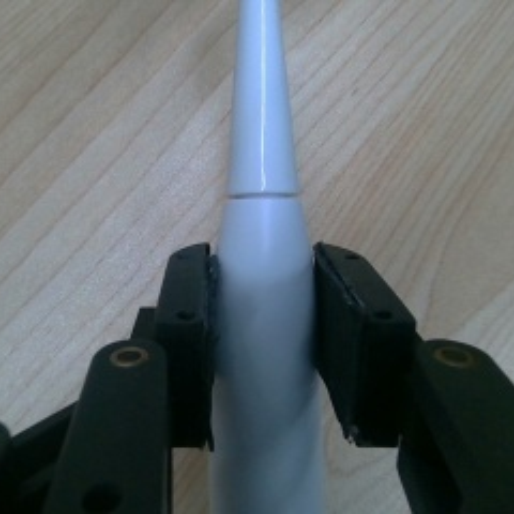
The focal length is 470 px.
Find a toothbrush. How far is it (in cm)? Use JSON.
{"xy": [266, 457], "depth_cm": 9.3}
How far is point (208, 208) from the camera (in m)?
0.13
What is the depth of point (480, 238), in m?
0.14
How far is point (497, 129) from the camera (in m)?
0.14
